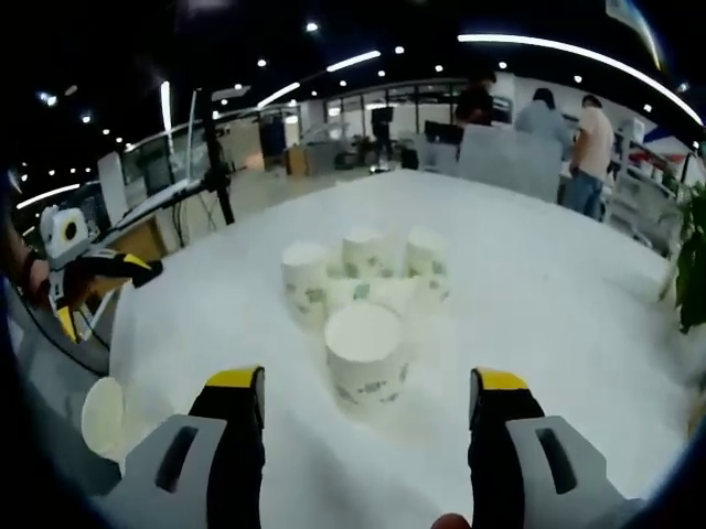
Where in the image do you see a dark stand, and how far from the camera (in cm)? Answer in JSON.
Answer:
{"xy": [215, 154], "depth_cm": 56.9}

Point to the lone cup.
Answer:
(105, 417)

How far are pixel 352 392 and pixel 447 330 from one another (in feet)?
0.461

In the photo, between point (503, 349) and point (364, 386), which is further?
point (503, 349)

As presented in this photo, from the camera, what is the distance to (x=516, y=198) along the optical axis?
2.256 ft

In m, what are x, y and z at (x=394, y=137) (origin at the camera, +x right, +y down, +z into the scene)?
(0.646, -2.869, 4.534)

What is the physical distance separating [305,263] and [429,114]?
5405mm

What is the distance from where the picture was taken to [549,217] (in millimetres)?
540

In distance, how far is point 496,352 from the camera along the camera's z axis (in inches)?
8.18

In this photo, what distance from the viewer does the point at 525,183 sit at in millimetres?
730

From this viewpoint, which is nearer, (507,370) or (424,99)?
(507,370)

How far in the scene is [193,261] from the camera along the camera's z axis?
42.0 centimetres

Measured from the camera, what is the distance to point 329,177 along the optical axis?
14.371 ft

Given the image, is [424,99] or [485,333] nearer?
[485,333]

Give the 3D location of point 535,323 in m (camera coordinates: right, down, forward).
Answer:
(0.213, 0.069, 0.230)

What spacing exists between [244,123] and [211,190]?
213.45 inches

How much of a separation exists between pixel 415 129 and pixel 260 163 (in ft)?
12.130

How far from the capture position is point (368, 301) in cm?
21.1

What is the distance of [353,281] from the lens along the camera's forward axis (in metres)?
0.237
